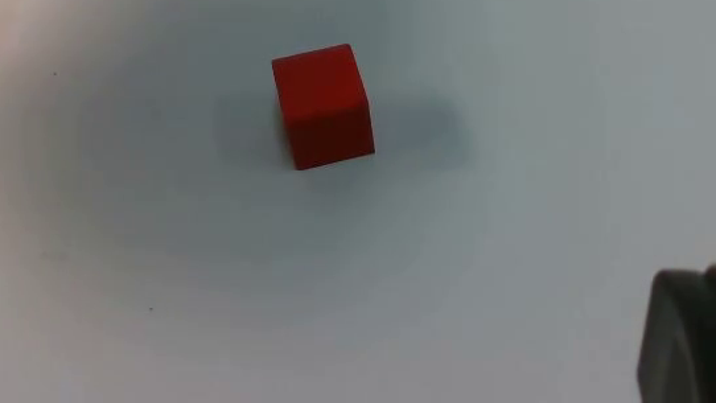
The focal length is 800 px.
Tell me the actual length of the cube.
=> I'd guess 6.8 cm.
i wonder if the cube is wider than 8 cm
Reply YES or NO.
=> NO
